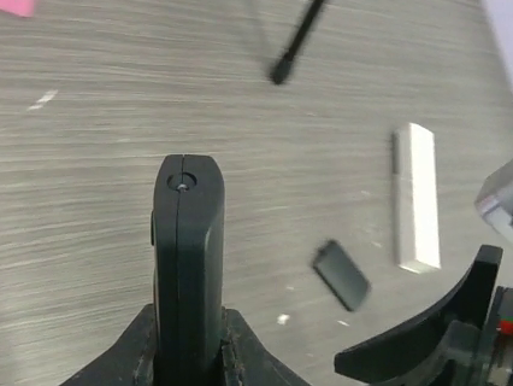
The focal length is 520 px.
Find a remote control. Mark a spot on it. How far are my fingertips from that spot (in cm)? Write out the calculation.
Where the fingertips would meet: at (186, 318), depth ~ 14.9 cm
Remote control: at (189, 241), depth ~ 8.7 cm
Ahead = object depth - fingertip depth = 8.7 - 14.9 = -6.2 cm
Right of the fingertips ~ 0.2 cm
Down from the fingertips ~ -2.0 cm
Straight-line distance = sqrt(ahead**2 + right**2 + down**2) = sqrt((-6.2)**2 + 0.2**2 + (-2.0)**2) = 6.5 cm
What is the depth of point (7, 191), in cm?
32.8
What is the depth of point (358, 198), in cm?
49.7
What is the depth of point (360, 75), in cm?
55.0
